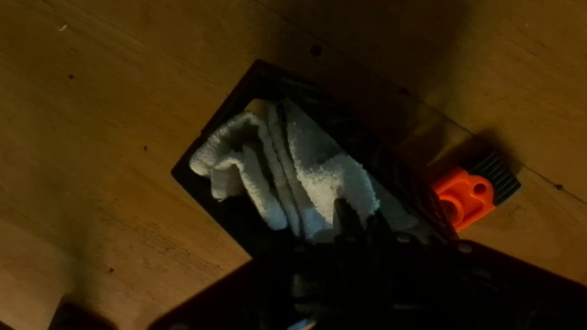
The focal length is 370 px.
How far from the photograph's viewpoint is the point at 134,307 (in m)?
0.39

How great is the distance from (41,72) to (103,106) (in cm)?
6.7

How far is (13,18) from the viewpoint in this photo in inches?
13.25

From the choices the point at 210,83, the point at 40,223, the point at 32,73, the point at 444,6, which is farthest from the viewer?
the point at 40,223

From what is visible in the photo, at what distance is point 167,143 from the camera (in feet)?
1.12

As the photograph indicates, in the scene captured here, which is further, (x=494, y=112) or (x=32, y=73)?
(x=32, y=73)

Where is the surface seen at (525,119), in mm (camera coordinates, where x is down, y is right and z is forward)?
(-35, 177, 285)

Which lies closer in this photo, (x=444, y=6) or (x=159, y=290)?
(x=444, y=6)

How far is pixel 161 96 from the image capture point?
33.1 centimetres

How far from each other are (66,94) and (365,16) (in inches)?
11.02

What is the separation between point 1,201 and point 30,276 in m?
0.09

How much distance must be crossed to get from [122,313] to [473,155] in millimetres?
384

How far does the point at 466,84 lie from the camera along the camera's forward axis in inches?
11.23

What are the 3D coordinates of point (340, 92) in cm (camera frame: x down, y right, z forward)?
(-5.9, 3.8, 30.2)

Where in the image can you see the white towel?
[263,176]

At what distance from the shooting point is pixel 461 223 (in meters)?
0.29

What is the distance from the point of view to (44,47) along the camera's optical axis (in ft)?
1.11

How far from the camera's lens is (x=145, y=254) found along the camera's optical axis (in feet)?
1.22
